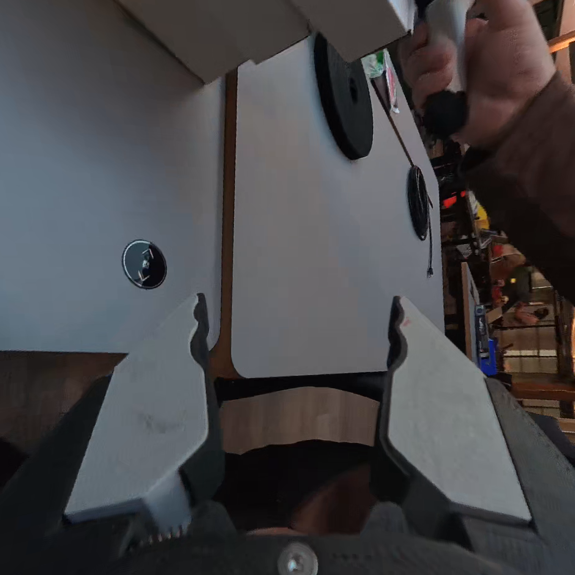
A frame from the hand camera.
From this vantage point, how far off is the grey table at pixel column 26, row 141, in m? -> 0.203 m
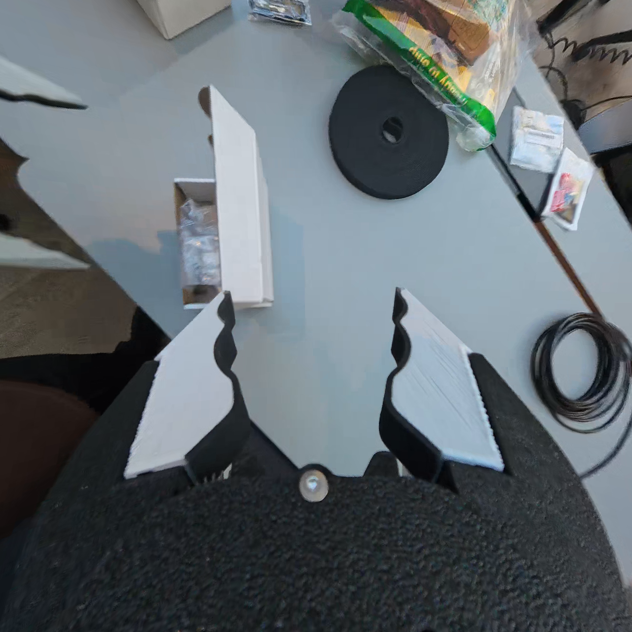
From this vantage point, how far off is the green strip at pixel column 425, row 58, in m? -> 0.368 m
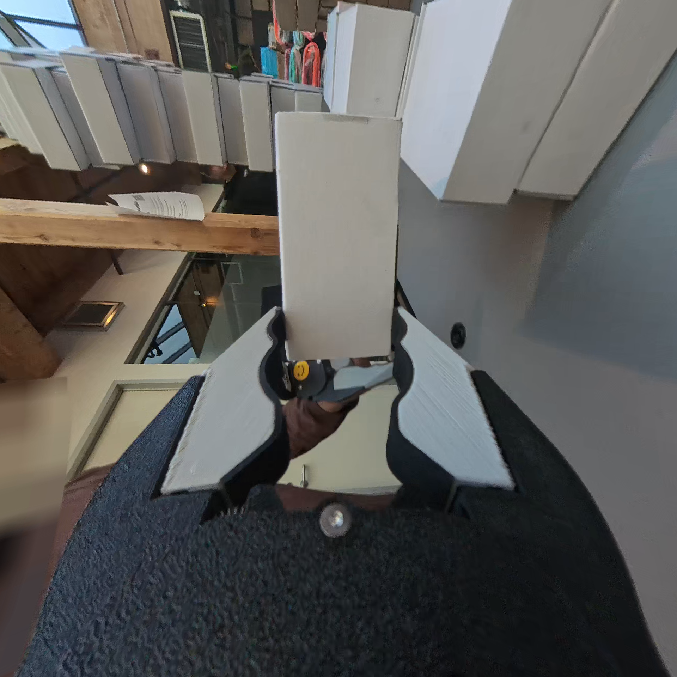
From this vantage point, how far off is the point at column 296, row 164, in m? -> 0.111 m
